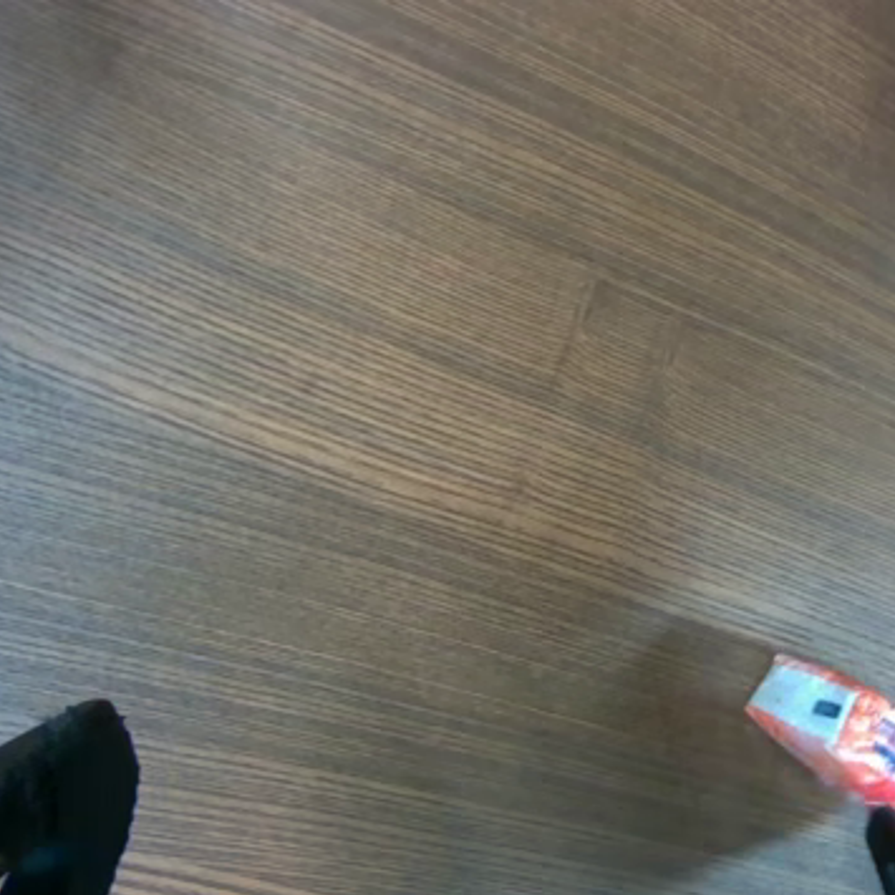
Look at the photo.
In the pointing direction, the distance still to close between the jaws and the red packet seen at [802, 717] is 0.143 meters.
With respect to the fingers, the red packet seen at [802, 717] is located on the right.
